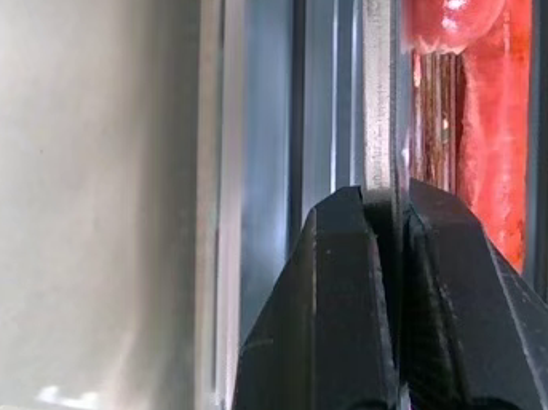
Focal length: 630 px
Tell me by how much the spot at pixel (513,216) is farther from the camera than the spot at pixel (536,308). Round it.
7 cm behind.
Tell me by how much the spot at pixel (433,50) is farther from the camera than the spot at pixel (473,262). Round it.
2 cm behind.
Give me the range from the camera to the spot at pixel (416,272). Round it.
Approximately 7 cm.
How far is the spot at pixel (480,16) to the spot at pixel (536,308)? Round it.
Close to 4 cm.
